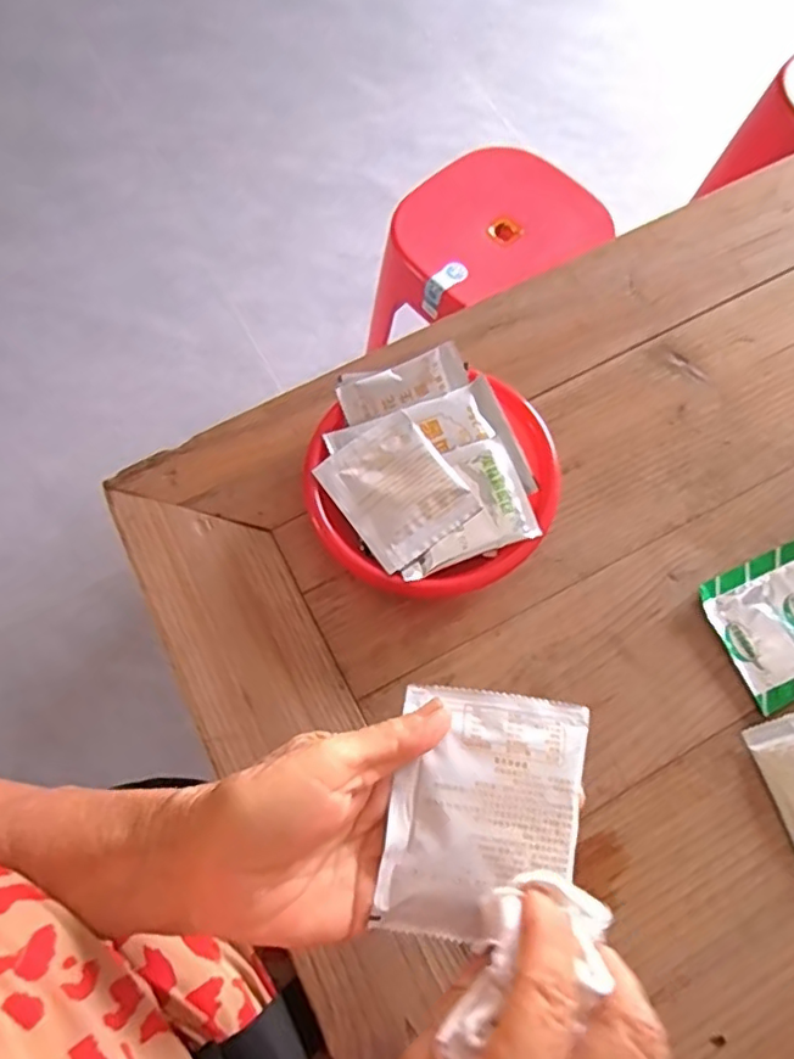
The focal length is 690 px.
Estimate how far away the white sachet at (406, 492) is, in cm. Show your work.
Opposite edges: (358, 433), (439, 541)
Real span ≈ 7.6 cm
Span in the image = √((439 − 358)² + (541 − 433)²) = 135 px
Distance from the camera = focal length × real span / span in the image = 690 × 7.6 / 135 = 38.8 cm
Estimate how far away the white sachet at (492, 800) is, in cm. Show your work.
Opposite edges: (504, 692), (464, 945)
Real span ≈ 10.3 cm
Span in the image = √((504 − 464)² + (945 − 692)²) = 256 px
Distance from the camera = focal length × real span / span in the image = 690 × 10.3 / 256 = 27.8 cm
